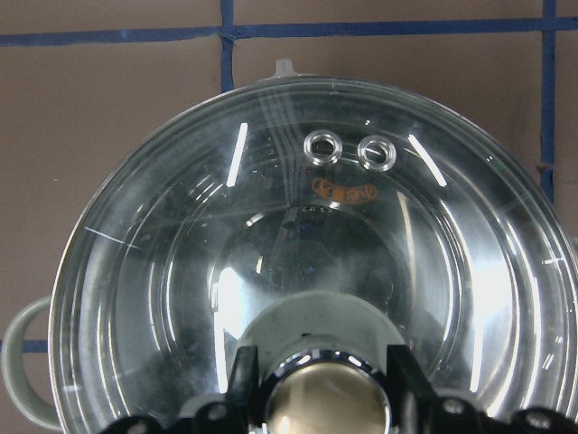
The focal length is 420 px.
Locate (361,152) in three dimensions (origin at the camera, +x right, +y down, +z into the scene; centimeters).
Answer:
(3.5, -3.3, 22.0)

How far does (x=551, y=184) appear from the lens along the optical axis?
0.314 meters

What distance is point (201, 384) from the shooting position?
0.240 metres

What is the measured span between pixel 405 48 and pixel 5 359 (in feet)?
1.038

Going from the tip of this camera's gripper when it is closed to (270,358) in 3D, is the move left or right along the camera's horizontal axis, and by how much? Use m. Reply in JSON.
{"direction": "left", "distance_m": 0.019}

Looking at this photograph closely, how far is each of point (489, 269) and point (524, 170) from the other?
0.195 feet

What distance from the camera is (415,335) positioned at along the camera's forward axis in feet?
0.893

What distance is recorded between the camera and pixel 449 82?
0.312 meters

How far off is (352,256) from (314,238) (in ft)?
0.092

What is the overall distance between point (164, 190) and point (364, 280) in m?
0.143

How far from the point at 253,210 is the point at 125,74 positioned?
0.518 feet

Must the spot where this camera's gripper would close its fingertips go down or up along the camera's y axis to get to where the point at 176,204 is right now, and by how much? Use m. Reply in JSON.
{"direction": "up", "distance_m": 0.065}

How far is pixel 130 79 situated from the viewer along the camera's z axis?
1.035ft

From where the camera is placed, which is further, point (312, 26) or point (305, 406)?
point (312, 26)

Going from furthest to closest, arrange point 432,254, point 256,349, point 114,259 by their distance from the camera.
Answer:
point 432,254 > point 114,259 > point 256,349

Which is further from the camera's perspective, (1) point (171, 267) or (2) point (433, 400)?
(1) point (171, 267)

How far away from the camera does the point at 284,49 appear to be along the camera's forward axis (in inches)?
12.30

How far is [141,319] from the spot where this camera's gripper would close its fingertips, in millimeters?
108

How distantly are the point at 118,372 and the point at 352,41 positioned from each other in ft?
0.874

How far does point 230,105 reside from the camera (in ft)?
0.620

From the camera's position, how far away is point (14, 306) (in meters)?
0.326

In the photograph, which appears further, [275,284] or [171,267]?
[275,284]

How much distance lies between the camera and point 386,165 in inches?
8.95

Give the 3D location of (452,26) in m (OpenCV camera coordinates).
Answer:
(0.117, -0.139, 0.309)

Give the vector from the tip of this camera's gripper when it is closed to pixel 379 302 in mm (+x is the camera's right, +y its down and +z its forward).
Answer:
(46, -1, 118)

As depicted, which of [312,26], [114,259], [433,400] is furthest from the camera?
[312,26]

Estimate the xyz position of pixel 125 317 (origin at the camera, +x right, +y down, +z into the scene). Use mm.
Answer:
(-85, 52, 209)
